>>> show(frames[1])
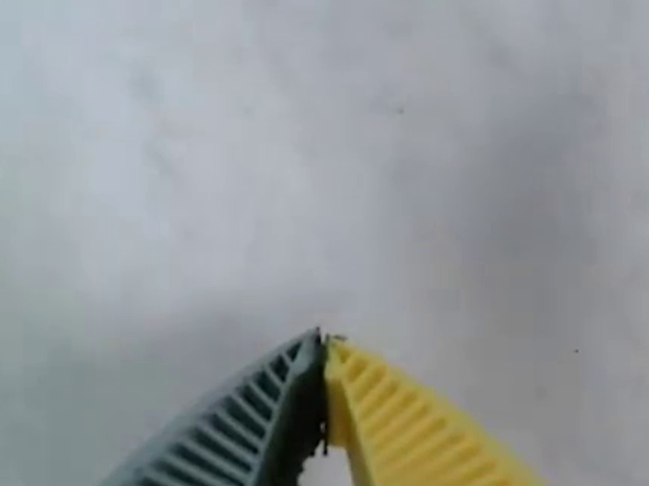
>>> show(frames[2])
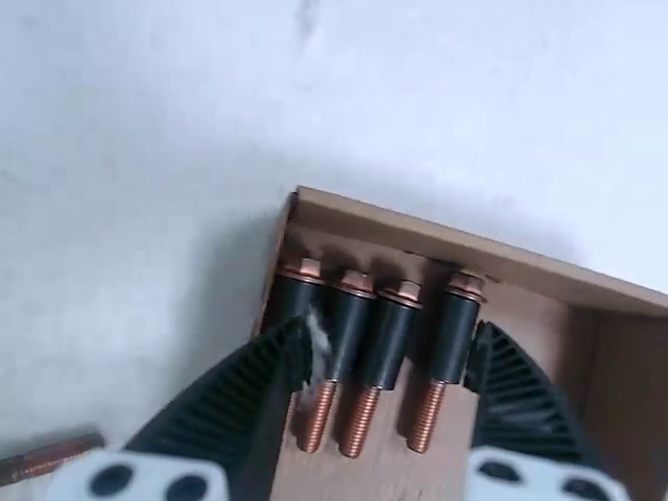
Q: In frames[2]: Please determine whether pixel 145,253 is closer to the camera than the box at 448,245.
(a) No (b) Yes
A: a
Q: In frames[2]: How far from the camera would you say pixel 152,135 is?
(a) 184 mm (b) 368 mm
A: a
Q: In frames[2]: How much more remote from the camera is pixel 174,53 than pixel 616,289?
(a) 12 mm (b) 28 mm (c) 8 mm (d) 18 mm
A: b
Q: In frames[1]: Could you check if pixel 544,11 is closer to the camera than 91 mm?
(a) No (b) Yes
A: a
